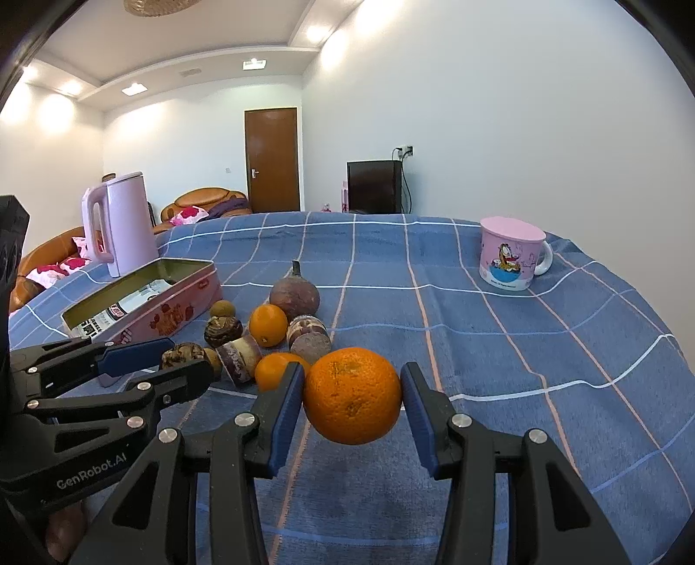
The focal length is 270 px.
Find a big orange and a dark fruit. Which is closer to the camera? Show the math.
Big orange: pixel (351, 387), depth ≈ 10.3 cm
Dark fruit: pixel (293, 293), depth ≈ 24.5 cm
Comparison: 10.3 < 24.5
Closer: big orange
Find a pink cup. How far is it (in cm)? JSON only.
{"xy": [512, 250], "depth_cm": 30.0}
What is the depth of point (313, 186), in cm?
362.1
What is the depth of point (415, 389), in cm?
9.3
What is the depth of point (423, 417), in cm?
7.7
